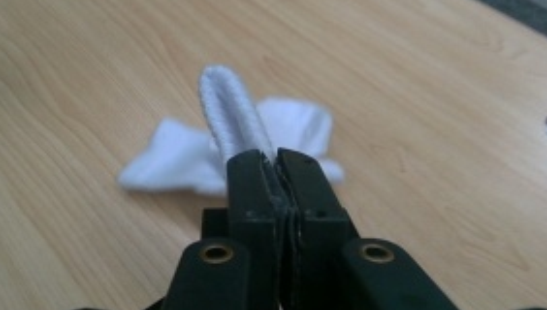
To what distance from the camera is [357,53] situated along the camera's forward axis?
394mm

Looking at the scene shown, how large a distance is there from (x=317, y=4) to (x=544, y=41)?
0.697 feet

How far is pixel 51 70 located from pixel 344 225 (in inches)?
14.33

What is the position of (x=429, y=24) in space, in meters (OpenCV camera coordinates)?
(0.148, -0.125, 0.421)

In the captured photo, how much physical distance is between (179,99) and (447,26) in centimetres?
26.5

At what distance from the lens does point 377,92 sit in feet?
1.216

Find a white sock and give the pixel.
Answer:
(227,109)

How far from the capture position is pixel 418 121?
1.168 ft

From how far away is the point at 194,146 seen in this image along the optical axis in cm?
31.0

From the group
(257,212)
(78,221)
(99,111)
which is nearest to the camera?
(257,212)

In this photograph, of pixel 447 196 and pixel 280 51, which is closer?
pixel 447 196

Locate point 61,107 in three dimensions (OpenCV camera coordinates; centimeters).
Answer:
(-18.0, -4.0, 34.1)

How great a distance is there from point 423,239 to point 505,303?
6.0 cm

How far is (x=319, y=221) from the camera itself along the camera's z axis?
80 millimetres

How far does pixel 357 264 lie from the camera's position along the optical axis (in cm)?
7.2

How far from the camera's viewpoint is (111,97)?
35.0cm

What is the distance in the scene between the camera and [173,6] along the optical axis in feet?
1.365

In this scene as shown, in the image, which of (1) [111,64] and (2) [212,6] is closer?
(1) [111,64]
